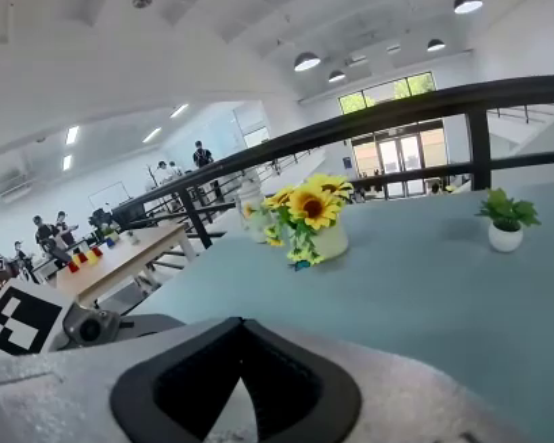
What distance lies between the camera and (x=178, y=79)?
119.90 inches

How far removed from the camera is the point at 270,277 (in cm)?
43.5

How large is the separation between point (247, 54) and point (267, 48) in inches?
20.56

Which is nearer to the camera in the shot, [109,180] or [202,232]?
[202,232]

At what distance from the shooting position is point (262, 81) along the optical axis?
4.698 metres

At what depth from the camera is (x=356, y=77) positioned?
4.958m

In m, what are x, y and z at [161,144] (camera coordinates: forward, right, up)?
(5.640, -3.601, 2.493)

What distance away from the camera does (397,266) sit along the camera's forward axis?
1.125 feet

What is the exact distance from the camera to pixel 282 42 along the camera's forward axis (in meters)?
3.824

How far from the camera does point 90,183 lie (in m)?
4.270

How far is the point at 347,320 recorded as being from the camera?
28.1cm

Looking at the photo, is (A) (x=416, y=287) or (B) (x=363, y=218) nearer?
(A) (x=416, y=287)

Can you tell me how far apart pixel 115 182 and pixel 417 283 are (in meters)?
6.705

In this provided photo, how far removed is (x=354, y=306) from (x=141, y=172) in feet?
21.914

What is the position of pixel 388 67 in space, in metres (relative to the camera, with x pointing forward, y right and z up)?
(4.431, 3.049, 4.001)

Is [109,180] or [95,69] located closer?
[95,69]

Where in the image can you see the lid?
(239, 426)

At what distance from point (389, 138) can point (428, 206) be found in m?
6.318
